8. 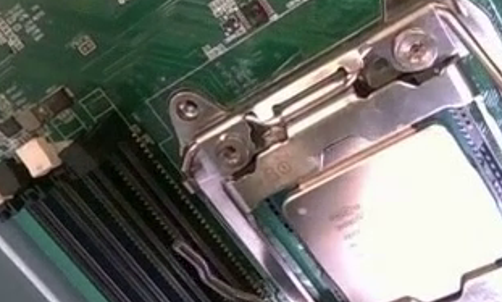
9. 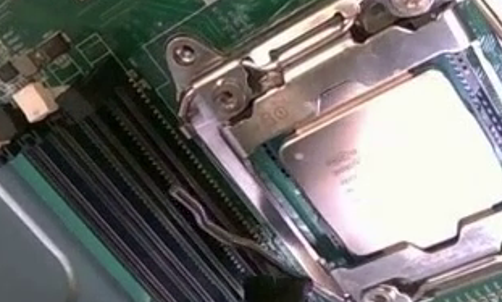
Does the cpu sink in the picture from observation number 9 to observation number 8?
yes

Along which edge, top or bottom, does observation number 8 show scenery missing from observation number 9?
top

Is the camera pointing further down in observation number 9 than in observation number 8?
yes

